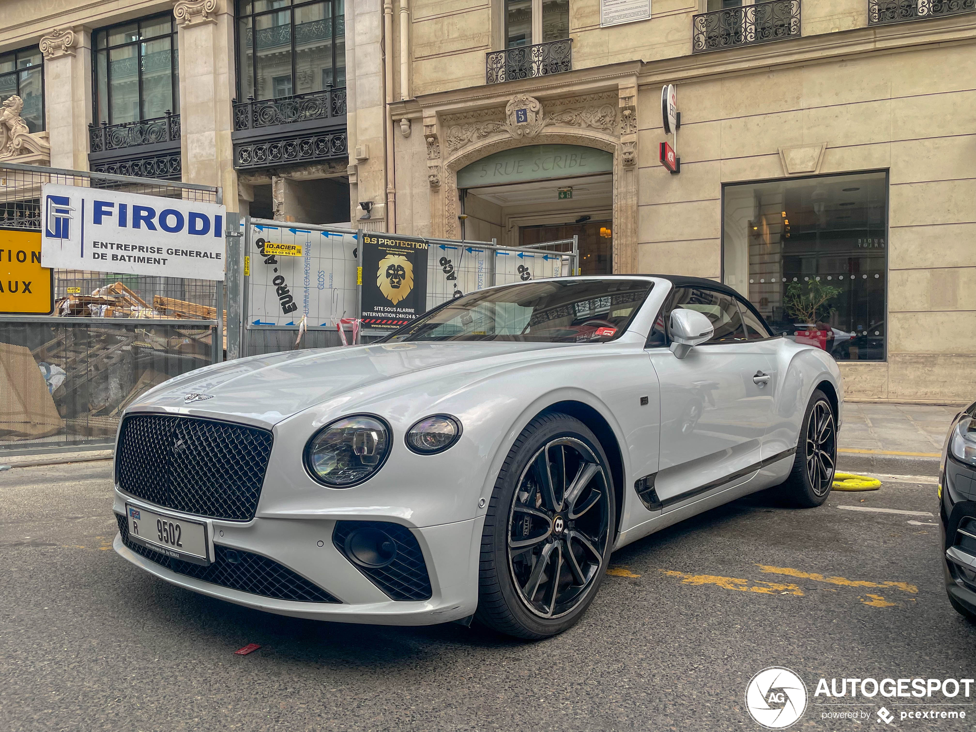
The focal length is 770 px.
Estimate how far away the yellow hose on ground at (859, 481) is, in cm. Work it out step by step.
Opposite edges: (832, 481), (881, 484)
Actual size: about 35.0 cm
Size in pixels = sqrt((881 - 832)^2 + (484 - 481)^2) = 49 px
Distance from the camera = focal length * actual size / size in pixels = 770 * 35.0 / 49 = 550.0 cm
